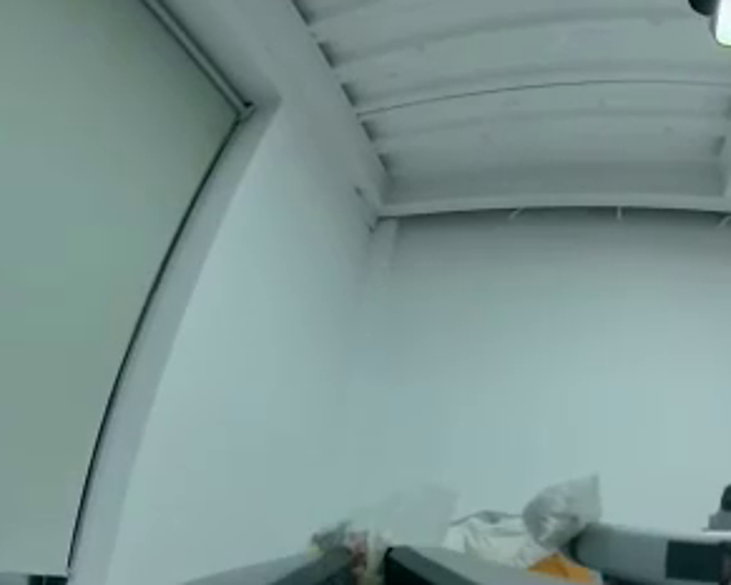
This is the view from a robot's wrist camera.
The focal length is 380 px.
estimated depth of point [440, 443] (feet) = 5.5
true distance point [79, 510] to point [473, 510] (feet) = 5.0
distance point [619, 71] to point [252, 197] (feet) = 5.3
estimated 3D distance, point [362, 209] to point [440, 443] (feet) = 4.6
point [79, 510]-to-point [619, 71] depth gap (feet) = 1.6
